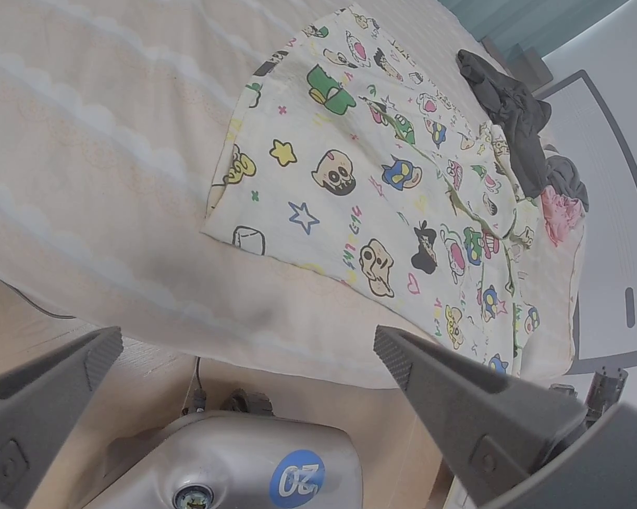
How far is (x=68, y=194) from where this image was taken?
0.107 metres

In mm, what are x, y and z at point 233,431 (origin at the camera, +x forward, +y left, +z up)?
(337, 102, -250)

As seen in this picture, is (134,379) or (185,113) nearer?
(185,113)

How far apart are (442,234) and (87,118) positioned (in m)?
0.351

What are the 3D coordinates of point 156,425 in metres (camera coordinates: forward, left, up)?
(0.450, 0.298, -0.367)

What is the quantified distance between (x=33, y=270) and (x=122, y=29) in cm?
19.4

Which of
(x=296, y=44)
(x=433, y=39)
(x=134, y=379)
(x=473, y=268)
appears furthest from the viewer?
(x=433, y=39)

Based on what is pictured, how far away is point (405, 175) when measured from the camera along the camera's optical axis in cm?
28.4

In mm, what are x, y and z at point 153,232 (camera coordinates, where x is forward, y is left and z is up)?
(139, 96, 10)

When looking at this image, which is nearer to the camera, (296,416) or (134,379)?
(134,379)

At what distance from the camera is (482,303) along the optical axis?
345 millimetres

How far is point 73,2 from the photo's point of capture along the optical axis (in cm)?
9.4

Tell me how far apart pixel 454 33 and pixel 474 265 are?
93.2 cm

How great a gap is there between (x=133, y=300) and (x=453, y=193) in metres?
0.380

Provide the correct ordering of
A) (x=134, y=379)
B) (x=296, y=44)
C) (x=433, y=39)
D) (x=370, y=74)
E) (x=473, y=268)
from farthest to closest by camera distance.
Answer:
1. (x=433, y=39)
2. (x=134, y=379)
3. (x=473, y=268)
4. (x=370, y=74)
5. (x=296, y=44)

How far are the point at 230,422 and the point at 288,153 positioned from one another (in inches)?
14.32

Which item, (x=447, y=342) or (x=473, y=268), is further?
(x=473, y=268)

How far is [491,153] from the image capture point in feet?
1.618

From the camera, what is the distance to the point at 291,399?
64.6 centimetres

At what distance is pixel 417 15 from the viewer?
22.05 inches

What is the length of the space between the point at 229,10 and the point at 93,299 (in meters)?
0.288

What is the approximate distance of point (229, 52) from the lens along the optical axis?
180 mm

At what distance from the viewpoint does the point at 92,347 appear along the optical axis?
0.066 m
